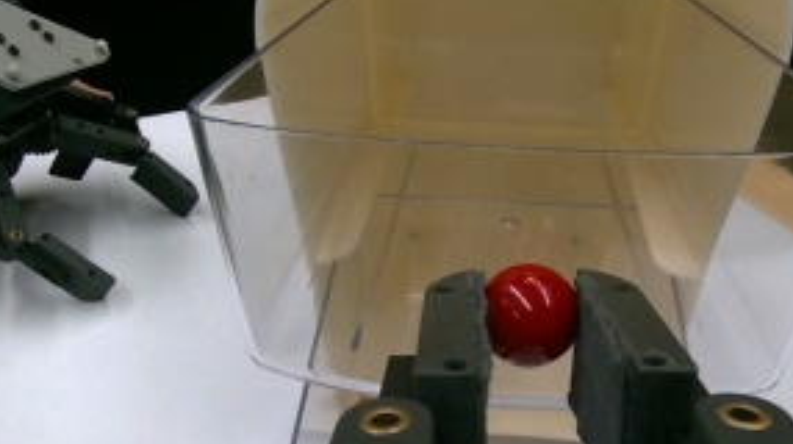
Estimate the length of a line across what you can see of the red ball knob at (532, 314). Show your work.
Physical size ≈ 1.8 cm
Endpoints: (532, 265), (532, 364)
Size in the image = 364 − 265 = 99 px
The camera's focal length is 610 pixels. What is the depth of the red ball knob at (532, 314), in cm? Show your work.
Distance = focal length × physical size / size in the image = 610 × 1.8 / 99 = 11.1 cm
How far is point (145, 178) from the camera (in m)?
0.37
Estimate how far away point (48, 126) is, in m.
0.33
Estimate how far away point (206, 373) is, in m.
0.29
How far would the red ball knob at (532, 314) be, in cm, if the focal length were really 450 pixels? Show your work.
Distance = focal length × physical size / size in the image = 450 × 1.8 / 99 = 8.2 cm
